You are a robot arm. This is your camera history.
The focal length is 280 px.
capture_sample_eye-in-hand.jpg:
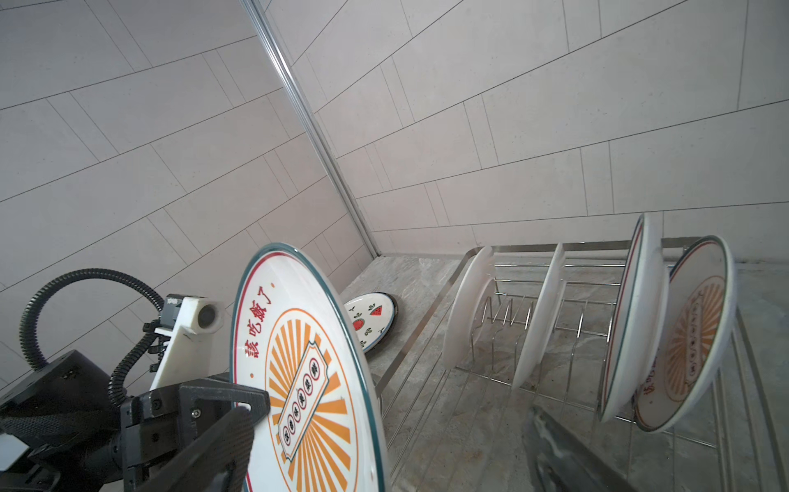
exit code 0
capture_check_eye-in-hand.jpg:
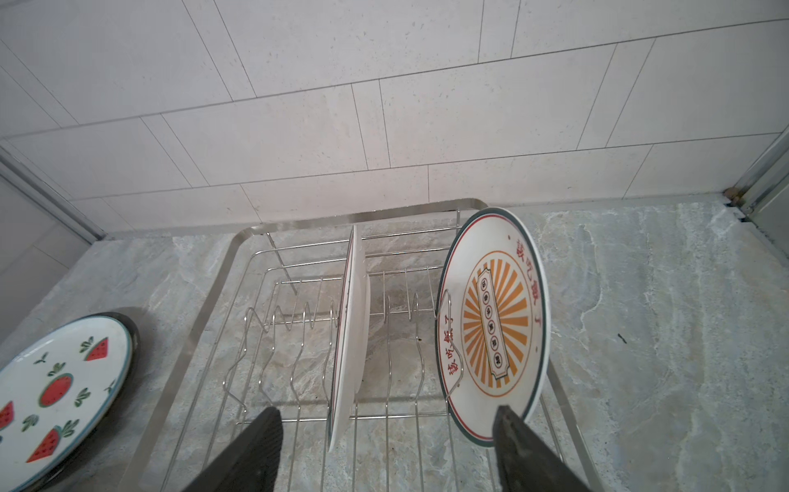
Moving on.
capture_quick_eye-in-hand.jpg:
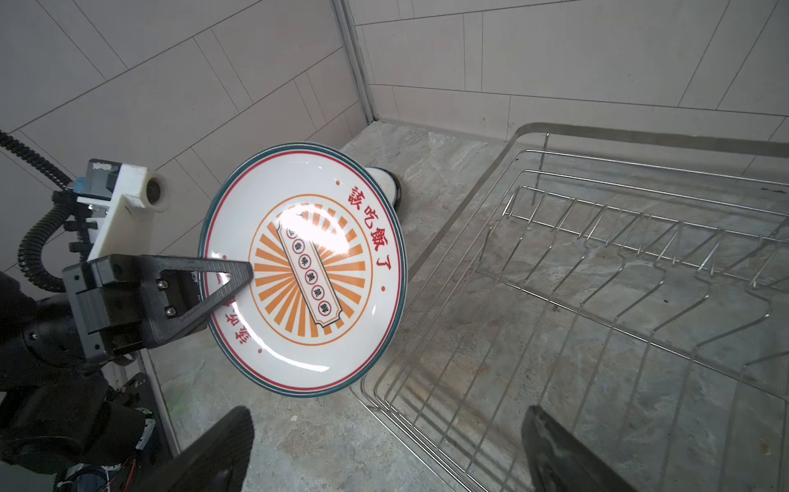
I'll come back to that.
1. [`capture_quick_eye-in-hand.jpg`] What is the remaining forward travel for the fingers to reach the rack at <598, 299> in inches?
About 8.4 inches.
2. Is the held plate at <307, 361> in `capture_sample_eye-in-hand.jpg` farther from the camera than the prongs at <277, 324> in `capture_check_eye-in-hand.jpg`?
No.
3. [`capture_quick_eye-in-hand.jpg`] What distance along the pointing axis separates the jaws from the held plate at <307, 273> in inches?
About 5.2 inches.
